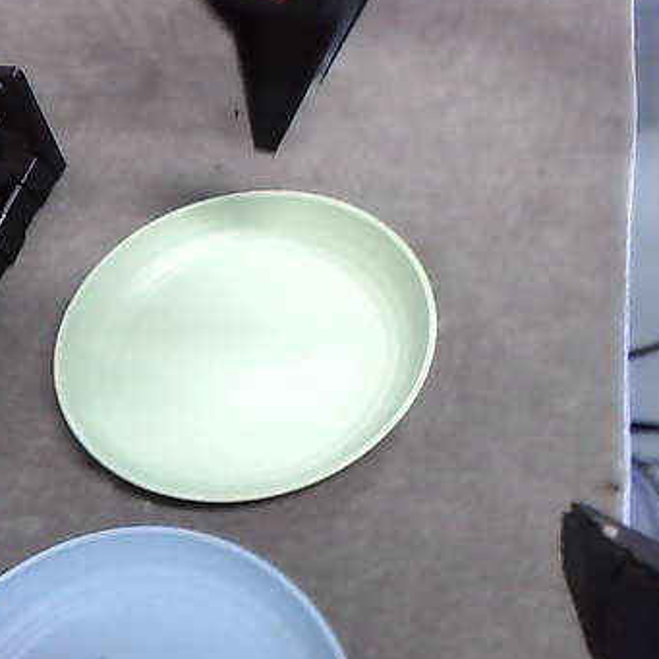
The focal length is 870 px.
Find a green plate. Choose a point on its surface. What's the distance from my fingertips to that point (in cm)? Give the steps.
Where the fingertips would meet: pixel (269, 538), depth ~ 13.3 cm
Green plate: pixel (248, 341), depth ~ 47.7 cm
Forward = object depth - fingertip depth = 47.7 - 13.3 = 34.4 cm
Right of the fingertips ~ -1.2 cm
Down from the fingertips ~ -3.8 cm
Distance = sqrt(forward**2 + right**2 + down**2) = sqrt(34.4**2 + (-1.2)**2 + (-3.8)**2) = 34.6 cm
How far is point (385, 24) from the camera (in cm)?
61.6
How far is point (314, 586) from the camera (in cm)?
39.3
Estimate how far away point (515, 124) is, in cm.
53.8
